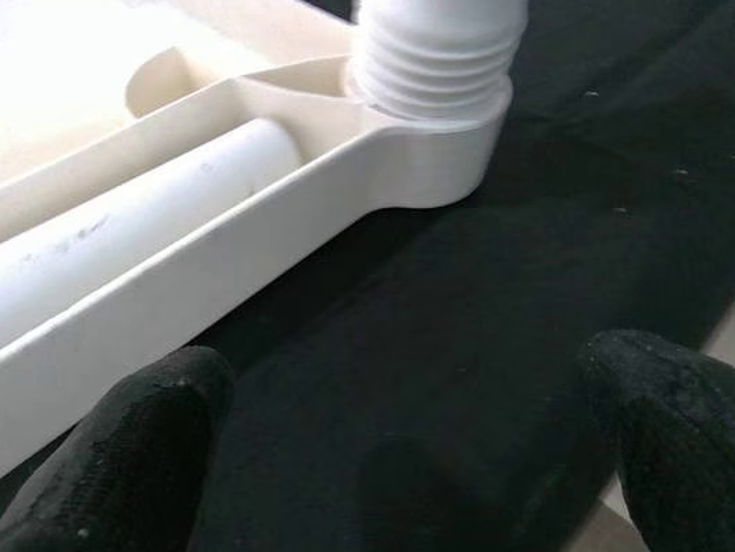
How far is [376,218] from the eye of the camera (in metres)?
0.197

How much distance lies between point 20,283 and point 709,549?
137 mm

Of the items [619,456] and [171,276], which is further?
[171,276]

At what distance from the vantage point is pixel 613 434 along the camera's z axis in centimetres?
8.5

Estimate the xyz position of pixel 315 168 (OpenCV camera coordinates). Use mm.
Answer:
(-14, -28, 151)

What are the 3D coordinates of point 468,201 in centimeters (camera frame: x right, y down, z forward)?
(3.6, -2.6, 20.2)

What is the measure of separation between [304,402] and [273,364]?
0.015 metres

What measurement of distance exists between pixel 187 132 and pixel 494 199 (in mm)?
106

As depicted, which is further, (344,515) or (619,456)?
(344,515)

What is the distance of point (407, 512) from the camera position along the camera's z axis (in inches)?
5.23

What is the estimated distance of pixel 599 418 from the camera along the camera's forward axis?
90 millimetres

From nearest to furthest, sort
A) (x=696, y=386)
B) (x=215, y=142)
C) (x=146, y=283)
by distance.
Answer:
1. (x=696, y=386)
2. (x=146, y=283)
3. (x=215, y=142)

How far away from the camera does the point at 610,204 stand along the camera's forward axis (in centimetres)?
20.2

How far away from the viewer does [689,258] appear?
18.7cm

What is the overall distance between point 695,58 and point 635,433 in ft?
0.849

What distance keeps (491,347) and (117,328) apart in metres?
0.101

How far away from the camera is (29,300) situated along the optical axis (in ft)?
0.417

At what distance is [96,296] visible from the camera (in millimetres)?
115

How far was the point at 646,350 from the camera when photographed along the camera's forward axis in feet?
0.273

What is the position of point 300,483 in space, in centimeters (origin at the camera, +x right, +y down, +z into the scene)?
(-1.6, 5.0, 13.5)

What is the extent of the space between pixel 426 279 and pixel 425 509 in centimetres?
7.2

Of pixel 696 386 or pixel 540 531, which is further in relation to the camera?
pixel 540 531

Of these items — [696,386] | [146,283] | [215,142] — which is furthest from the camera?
[215,142]
